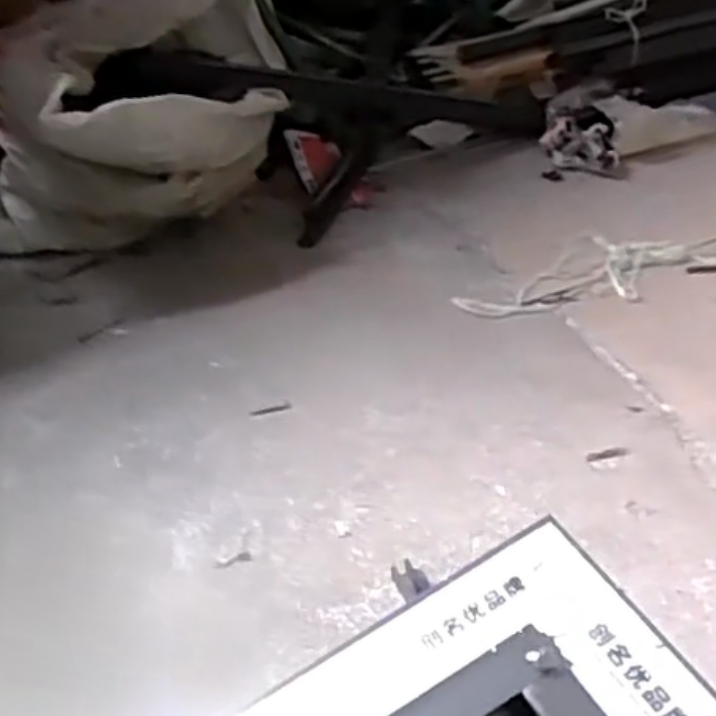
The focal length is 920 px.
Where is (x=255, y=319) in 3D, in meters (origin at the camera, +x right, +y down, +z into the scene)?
(-0.167, -0.063, 1.505)

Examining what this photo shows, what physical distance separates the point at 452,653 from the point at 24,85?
1.298 meters

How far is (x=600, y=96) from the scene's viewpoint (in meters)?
1.926

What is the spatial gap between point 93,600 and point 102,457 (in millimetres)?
249

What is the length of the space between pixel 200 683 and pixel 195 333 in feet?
2.042

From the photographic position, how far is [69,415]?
52.58 inches

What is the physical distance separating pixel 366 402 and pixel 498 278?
35.5 cm

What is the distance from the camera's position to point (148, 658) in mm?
996

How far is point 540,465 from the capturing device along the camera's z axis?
1172 mm

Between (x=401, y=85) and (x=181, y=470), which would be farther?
(x=401, y=85)

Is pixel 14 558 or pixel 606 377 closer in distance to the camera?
pixel 14 558

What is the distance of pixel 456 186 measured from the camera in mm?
1763

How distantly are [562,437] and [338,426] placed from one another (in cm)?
30.4

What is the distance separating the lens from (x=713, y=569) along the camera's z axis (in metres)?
1.017

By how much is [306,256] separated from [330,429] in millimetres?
478

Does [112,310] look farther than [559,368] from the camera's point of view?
Yes

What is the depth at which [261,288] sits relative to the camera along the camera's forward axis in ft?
5.362

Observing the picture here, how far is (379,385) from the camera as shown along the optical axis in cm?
132.2

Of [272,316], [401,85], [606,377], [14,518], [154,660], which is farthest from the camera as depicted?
[401,85]

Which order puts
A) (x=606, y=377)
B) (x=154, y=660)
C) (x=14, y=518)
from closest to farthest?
(x=154, y=660), (x=14, y=518), (x=606, y=377)

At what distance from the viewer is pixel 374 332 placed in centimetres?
143.6

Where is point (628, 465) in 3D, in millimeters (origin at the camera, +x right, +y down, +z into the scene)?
(339, 135, 1153)

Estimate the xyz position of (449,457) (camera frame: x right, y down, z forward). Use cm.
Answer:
(11.8, 12.8, 119.1)
